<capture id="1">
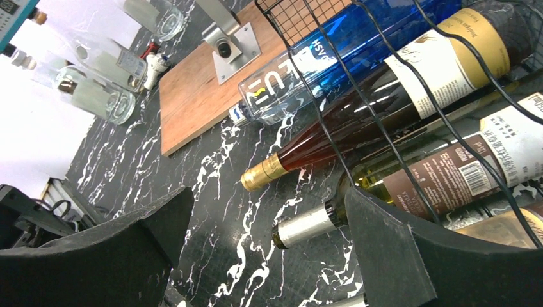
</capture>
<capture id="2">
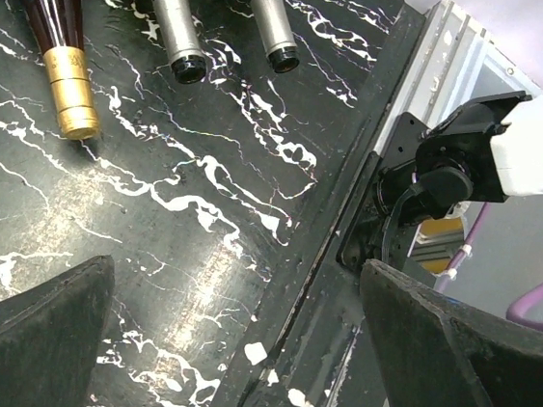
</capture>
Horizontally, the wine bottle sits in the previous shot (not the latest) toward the right.
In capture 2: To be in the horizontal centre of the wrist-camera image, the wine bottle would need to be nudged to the right.
